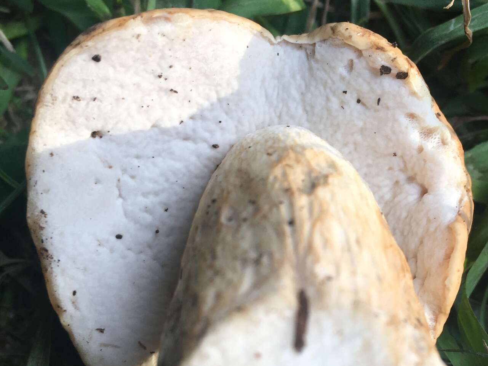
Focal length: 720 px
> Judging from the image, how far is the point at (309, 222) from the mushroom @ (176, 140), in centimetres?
The distance from the point at (309, 222) to the mushroom @ (176, 140) is 4.1 centimetres.
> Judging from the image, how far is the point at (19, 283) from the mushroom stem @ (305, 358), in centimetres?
The distance from the point at (19, 283) to the mushroom stem @ (305, 358) is 9.8 centimetres.
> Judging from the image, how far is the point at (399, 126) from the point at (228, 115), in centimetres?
The distance from the point at (399, 126) to the point at (228, 115) is 3.4 centimetres.
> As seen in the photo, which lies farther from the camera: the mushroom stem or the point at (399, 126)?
Of the mushroom stem and the point at (399, 126), the more remote from the camera is the point at (399, 126).
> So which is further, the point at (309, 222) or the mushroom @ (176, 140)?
Between the mushroom @ (176, 140) and the point at (309, 222), the one that lies farther from the camera is the mushroom @ (176, 140).
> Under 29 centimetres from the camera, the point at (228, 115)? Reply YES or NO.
YES.
